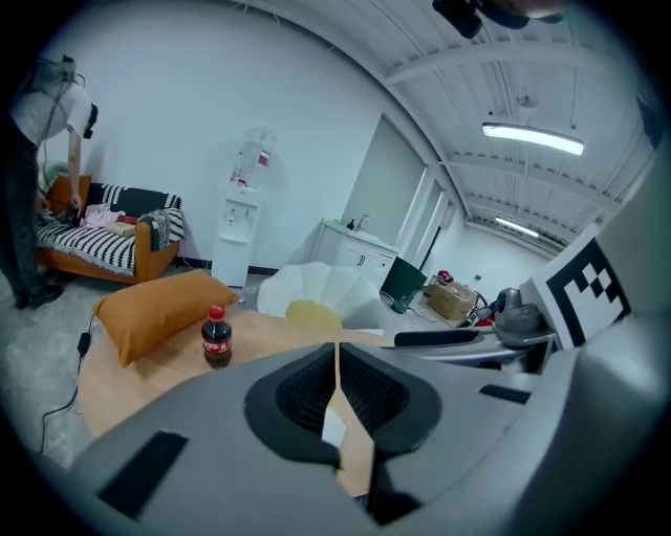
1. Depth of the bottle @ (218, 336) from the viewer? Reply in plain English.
From the viewpoint of this photo, the bottle @ (218, 336) is 0.24 metres away.
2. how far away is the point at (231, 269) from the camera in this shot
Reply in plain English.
The camera is separated from the point at (231, 269) by 1.14 metres.
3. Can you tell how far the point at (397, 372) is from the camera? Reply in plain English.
The z-distance from the camera to the point at (397, 372) is 0.06 metres.
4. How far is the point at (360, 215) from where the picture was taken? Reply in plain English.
The depth of the point at (360, 215) is 2.10 metres.
